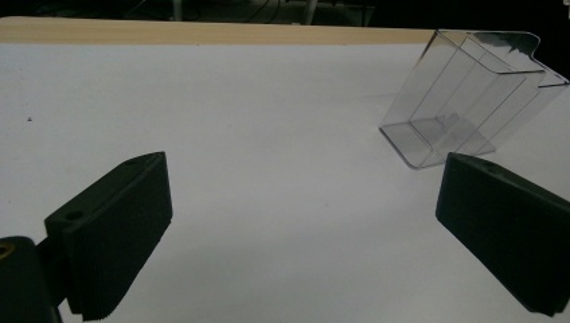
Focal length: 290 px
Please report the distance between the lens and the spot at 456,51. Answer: It's roughly 20.7 centimeters from the lens.
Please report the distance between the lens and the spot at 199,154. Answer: It's roughly 22.5 centimeters from the lens.
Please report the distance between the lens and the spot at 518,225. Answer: It's roughly 7.2 centimeters from the lens.
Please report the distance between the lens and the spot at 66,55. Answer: It's roughly 26.6 centimeters from the lens.
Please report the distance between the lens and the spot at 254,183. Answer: It's roughly 21.8 centimeters from the lens.
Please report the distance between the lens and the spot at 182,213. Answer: It's roughly 19.0 centimeters from the lens.
